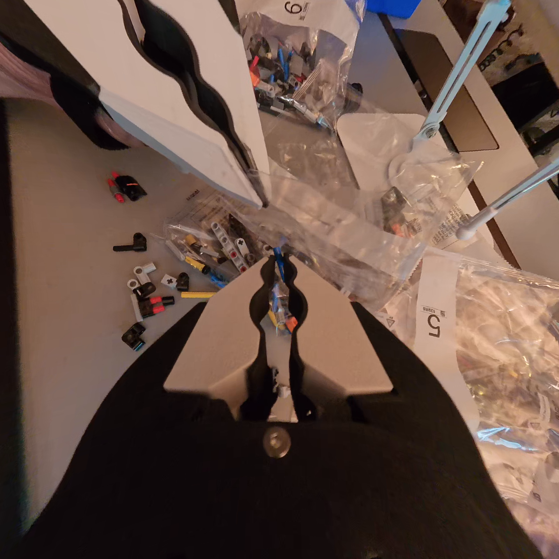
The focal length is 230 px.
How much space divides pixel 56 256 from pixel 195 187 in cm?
12.7

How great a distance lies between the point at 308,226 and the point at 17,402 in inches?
10.02

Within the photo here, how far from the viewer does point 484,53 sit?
4.663 ft

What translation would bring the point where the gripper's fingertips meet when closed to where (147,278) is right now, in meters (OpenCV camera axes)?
(-0.109, 0.014, 0.040)

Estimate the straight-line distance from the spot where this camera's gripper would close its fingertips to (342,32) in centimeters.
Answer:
28.9

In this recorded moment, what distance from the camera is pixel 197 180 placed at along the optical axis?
234 mm

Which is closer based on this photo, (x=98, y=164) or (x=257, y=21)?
(x=98, y=164)

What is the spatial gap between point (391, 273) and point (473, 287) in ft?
0.312

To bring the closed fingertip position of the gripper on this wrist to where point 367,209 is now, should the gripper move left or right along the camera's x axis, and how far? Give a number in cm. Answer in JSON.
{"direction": "right", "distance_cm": 9.6}

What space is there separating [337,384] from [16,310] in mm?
232

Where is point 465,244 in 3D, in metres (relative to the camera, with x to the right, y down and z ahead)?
(0.201, -0.037, 0.253)

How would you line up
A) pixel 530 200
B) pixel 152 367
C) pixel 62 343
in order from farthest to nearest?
1. pixel 530 200
2. pixel 62 343
3. pixel 152 367

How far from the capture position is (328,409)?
5.9 cm

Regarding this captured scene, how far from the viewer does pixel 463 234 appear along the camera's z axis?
0.827 ft

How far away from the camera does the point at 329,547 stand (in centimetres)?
3.7

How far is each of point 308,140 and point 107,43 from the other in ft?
0.776

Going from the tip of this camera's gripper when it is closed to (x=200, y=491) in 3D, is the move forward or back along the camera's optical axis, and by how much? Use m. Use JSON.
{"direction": "back", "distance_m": 0.110}

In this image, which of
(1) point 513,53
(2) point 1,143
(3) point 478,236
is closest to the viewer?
(2) point 1,143

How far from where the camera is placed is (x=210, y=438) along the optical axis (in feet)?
0.163

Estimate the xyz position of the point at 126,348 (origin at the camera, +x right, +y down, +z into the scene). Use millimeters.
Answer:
(-118, 53, 180)

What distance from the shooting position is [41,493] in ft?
0.483

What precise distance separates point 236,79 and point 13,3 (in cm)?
6.9

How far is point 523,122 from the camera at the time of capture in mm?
1388

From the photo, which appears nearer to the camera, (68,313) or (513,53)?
(68,313)

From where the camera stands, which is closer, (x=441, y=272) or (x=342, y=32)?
(x=441, y=272)

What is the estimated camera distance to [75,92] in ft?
0.299

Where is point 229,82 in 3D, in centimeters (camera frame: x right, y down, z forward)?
(-1.9, -7.6, 9.0)
